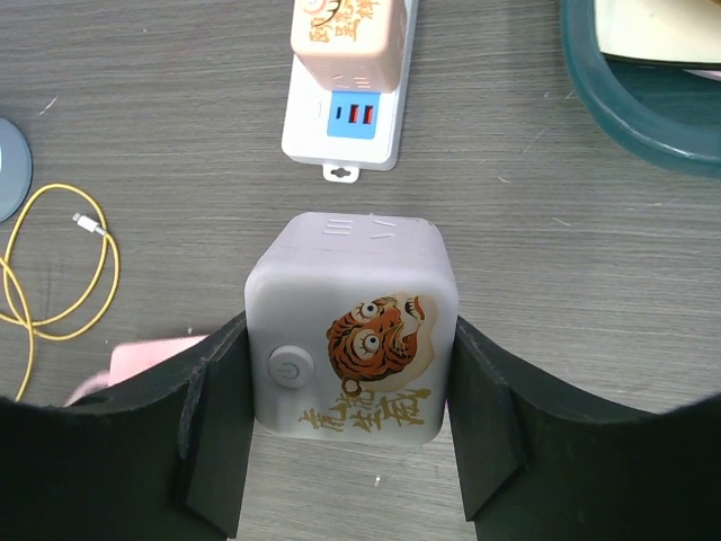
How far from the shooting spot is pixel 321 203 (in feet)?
1.09

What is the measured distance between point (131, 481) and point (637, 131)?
24.5 cm

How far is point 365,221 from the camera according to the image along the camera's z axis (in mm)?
147

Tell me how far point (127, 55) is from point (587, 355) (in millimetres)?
428

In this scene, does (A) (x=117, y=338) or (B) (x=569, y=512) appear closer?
(B) (x=569, y=512)

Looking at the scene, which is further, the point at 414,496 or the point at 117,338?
the point at 117,338

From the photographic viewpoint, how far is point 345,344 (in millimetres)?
118

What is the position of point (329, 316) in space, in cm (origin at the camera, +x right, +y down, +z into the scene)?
(-0.9, 1.2, 11.6)

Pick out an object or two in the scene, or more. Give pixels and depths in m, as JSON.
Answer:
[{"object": "counter", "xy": [563, 259], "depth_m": 0.295}, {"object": "peach cube", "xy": [344, 34], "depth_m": 0.237}, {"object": "white tiger-print cube adapter", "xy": [352, 339], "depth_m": 0.118}, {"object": "white power strip", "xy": [306, 126], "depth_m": 0.302}, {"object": "teal tray", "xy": [631, 113], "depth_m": 0.215}]

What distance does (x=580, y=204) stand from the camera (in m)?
0.29

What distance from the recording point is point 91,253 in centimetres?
37.3

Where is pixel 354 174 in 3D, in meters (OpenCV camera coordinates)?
(-0.006, -0.069, 0.319)

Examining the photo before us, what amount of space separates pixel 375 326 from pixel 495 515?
5.0 centimetres

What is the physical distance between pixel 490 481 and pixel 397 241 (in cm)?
6.8

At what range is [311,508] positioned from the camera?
33.0cm

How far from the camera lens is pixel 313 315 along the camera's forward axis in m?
0.12

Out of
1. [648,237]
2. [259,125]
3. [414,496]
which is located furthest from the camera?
[259,125]

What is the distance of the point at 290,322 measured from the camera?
11.7 centimetres
